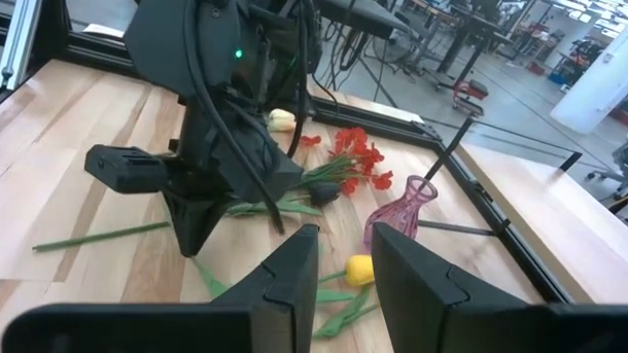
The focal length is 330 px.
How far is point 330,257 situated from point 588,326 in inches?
14.38

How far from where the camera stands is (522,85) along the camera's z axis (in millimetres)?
4529

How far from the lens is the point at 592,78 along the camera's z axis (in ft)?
13.42

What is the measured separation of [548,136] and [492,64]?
3.884 feet

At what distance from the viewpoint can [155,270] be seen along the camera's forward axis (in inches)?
11.96

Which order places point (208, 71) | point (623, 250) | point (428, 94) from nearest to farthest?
1. point (208, 71)
2. point (623, 250)
3. point (428, 94)

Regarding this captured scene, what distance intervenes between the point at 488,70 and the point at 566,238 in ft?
16.27

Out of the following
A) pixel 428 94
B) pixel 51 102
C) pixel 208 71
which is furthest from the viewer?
pixel 428 94

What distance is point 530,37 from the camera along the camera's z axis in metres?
4.33

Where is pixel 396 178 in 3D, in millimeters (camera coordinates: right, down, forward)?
(147, 4, 595)

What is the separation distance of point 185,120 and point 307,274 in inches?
8.10

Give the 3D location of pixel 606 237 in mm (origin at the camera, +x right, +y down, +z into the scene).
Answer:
(313, 65, 355)

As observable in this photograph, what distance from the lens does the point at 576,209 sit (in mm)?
387

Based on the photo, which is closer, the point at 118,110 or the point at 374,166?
the point at 118,110

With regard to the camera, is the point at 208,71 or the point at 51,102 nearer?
the point at 208,71

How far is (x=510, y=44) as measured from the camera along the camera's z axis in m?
4.40

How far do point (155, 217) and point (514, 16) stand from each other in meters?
5.18

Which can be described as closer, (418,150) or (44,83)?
(44,83)

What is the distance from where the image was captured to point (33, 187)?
0.32 meters

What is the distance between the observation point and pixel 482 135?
3583mm

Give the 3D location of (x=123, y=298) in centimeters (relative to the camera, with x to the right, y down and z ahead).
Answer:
(-15.9, 10.2, 27.4)

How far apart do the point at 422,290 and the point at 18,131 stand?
0.47 m

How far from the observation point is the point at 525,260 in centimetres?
51.4
